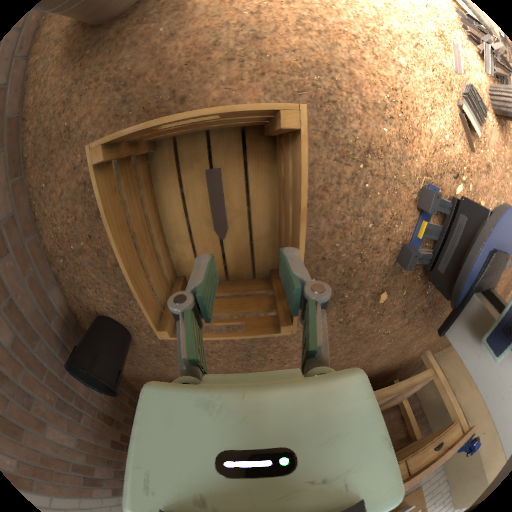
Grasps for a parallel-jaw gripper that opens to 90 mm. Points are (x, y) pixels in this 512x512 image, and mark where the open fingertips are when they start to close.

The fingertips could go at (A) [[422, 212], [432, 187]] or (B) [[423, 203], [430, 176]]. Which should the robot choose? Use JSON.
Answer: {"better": "A", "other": "finger_hits_object"}

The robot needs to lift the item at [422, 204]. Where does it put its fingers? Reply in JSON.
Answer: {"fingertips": [[424, 212], [431, 186]]}

